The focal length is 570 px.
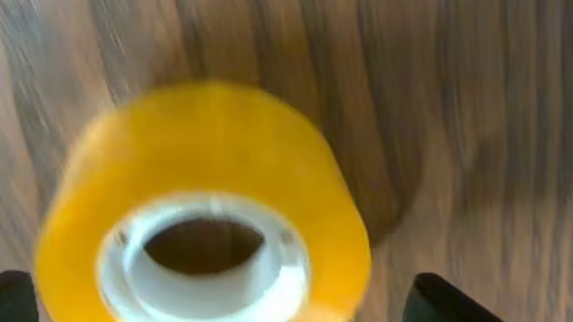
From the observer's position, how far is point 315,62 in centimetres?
9.7

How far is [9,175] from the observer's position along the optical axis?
3.98 inches

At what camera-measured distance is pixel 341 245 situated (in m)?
0.094

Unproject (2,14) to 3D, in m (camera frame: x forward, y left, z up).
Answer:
(0.085, 0.045, 0.023)

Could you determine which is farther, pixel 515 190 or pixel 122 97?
pixel 515 190

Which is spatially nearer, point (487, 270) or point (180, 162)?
point (180, 162)

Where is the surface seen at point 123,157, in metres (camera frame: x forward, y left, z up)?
(0.085, 0.025, 0.001)

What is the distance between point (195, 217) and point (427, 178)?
0.045m

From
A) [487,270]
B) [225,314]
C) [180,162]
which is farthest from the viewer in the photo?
[487,270]

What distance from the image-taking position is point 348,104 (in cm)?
10.3

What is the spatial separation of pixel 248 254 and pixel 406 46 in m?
0.052

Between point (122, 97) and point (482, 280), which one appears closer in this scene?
point (122, 97)

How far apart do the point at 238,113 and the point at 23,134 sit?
3.9 cm

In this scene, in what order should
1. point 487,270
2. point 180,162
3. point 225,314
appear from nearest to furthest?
1. point 180,162
2. point 225,314
3. point 487,270

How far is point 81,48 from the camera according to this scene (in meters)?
0.090

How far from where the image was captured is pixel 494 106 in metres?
0.107

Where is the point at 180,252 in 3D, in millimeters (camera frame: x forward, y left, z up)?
(116, 22, -18)

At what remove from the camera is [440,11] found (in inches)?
3.76

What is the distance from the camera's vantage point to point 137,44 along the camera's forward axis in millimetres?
91

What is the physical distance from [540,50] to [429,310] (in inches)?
1.90

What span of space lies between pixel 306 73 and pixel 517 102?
0.129ft

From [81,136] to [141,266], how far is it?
0.027 meters

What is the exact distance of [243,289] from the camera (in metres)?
0.112
